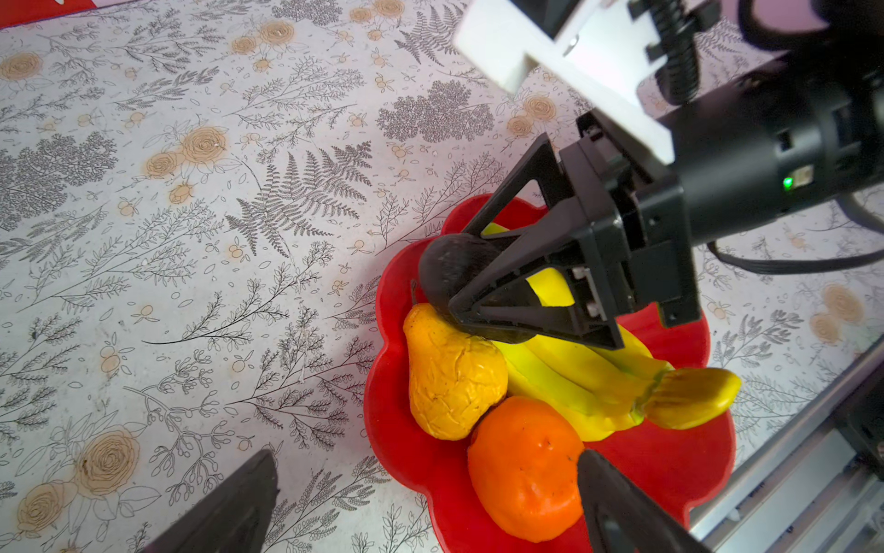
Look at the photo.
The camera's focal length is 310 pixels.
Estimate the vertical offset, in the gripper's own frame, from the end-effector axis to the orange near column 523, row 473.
7.1 cm down

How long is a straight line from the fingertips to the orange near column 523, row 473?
9.5 cm

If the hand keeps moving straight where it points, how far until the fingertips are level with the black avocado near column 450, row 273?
10.1 cm

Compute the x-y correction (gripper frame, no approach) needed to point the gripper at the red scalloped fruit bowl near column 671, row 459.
15.5 cm right and 10.0 cm down

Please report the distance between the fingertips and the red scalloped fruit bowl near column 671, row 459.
19.7 cm

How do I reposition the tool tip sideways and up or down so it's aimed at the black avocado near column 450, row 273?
0.9 cm right and 1.1 cm up

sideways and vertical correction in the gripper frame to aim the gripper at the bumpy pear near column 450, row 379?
0.9 cm right and 4.2 cm down

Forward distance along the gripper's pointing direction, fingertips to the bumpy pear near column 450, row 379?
7.6 cm

